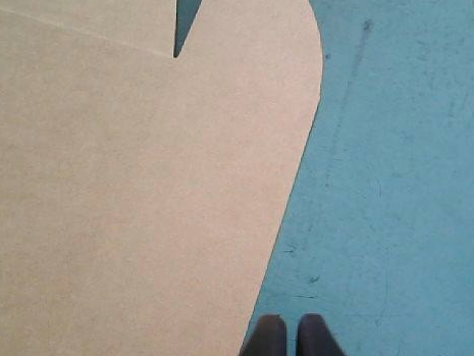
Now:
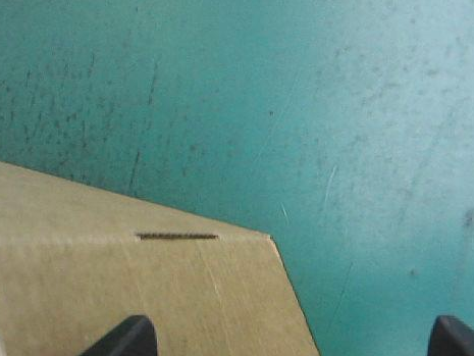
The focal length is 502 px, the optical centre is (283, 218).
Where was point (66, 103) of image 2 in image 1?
out of view
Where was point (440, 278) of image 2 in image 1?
[346, 60]
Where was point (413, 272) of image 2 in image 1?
[328, 55]
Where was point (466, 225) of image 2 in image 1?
[365, 28]
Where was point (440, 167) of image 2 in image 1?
out of view
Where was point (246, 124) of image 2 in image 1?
out of view
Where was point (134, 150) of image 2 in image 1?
out of view
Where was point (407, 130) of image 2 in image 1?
out of view
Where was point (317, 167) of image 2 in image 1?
out of view
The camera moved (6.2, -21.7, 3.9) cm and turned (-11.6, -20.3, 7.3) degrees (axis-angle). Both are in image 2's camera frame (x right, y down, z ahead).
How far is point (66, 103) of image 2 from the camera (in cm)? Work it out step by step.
Same point in image 1: out of view, so can't triangulate
Depth by eye ≈ 32.6 cm
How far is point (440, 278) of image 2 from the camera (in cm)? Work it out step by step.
Same point in image 1: (346, 60)
Lens distortion: small
Corrected for the turn = (346, 60) rotated by (11.6, 20.3, -7.3) degrees = (527, -110)
Parallax in y = -110 - 278 = -388 px
Pixels from centre = -110 - 218 = -328 px
Depth = (focal length × move down - pixels from centre × move ahead) / parallax = (502 × (-21.7) - (-328) × 3.9) / (-388) = (-10893.4 - (-1279.2)) / (-388) = -9614.2 / (-388) = 24.8 cm
